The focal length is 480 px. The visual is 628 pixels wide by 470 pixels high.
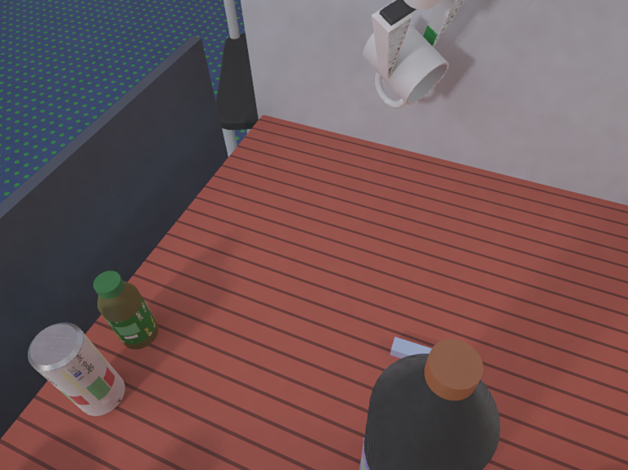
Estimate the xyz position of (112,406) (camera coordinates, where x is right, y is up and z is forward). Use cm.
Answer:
(-23.5, -20.0, 56.6)

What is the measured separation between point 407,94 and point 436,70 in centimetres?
6.8

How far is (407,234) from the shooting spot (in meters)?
0.730

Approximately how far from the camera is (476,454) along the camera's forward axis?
0.979 feet

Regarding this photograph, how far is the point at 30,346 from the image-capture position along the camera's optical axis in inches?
18.99

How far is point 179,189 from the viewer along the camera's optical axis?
95.9 cm

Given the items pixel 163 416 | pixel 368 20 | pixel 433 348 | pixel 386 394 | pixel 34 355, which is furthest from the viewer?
pixel 368 20

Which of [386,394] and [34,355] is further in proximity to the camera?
[34,355]

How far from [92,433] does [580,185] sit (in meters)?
0.767

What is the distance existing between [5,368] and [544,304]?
2.466 ft

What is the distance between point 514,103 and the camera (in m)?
0.705

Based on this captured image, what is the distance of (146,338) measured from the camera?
0.617m

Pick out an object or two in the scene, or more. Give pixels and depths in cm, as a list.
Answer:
- can [76,369]: 48.7 cm
- mug [408,69]: 59.9 cm
- bottle [125,311]: 56.2 cm

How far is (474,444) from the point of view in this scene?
11.59 inches

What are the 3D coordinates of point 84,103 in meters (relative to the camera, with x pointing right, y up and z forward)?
(-0.947, 0.545, 2.010)

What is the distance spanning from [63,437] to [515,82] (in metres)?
0.737

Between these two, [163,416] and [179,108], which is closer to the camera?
[163,416]

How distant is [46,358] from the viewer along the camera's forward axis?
474 millimetres
